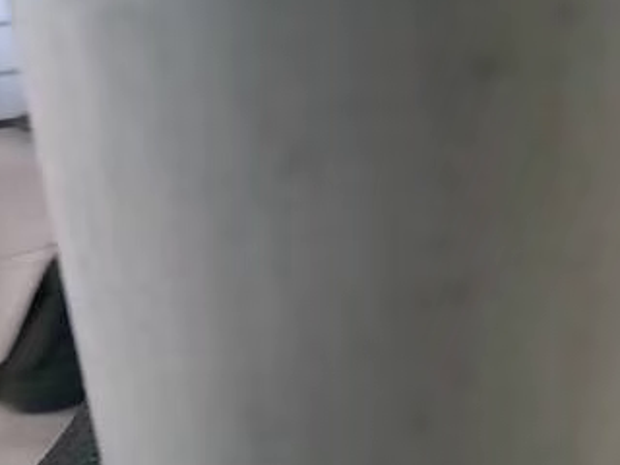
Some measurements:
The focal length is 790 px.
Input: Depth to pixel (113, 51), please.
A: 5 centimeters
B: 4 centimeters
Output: A
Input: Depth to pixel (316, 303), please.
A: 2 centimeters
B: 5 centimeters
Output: B
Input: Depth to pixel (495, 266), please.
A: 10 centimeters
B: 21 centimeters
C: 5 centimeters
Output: C
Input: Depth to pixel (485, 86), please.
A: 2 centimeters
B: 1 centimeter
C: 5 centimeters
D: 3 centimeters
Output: C
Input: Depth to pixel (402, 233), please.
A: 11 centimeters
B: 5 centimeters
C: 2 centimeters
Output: B
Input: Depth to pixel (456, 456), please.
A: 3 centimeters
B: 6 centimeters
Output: B
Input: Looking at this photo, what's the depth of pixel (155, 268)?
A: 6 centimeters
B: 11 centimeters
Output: A
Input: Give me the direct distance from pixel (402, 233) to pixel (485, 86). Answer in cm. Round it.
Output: 1 centimeter
